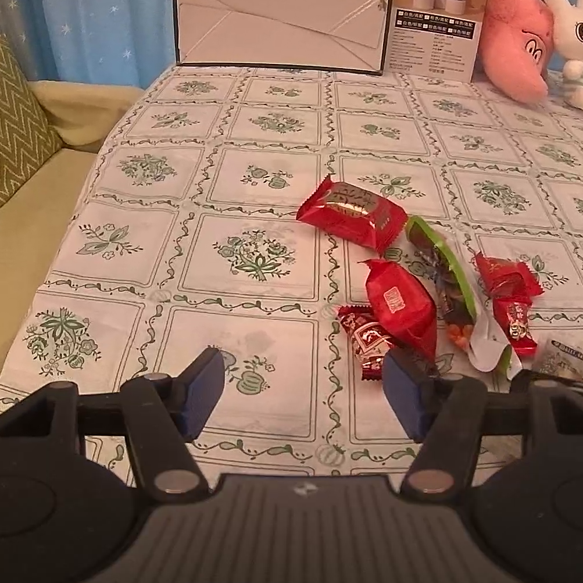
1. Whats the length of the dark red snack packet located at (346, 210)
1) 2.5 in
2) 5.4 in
1
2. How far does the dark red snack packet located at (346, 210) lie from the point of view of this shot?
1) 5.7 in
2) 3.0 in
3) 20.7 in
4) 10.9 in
4
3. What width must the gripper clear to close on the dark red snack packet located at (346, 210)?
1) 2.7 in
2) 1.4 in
2
